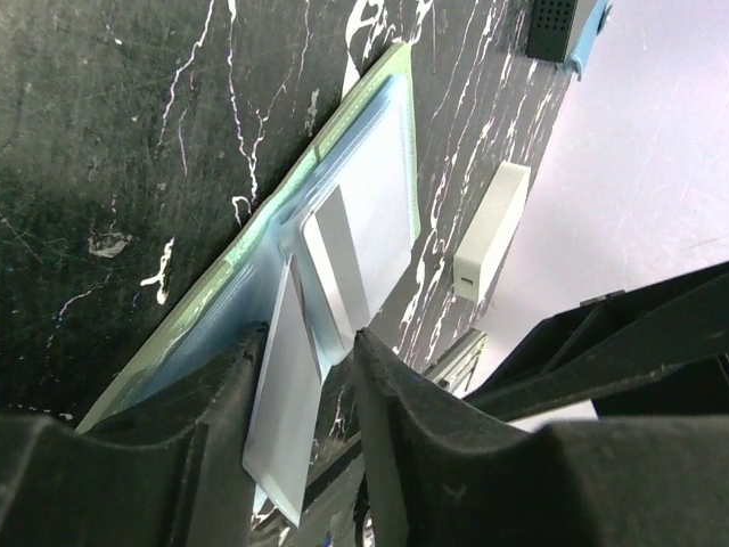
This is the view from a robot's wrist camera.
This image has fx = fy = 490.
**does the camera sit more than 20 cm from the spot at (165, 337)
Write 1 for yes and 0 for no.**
0

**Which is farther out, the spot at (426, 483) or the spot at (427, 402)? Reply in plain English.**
The spot at (427, 402), by depth.

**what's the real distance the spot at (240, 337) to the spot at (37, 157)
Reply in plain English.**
Roughly 6.7 cm.

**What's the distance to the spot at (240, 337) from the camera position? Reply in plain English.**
The spot at (240, 337) sits about 12.8 cm away.

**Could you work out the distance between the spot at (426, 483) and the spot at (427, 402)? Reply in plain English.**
It comes to 2.6 cm.

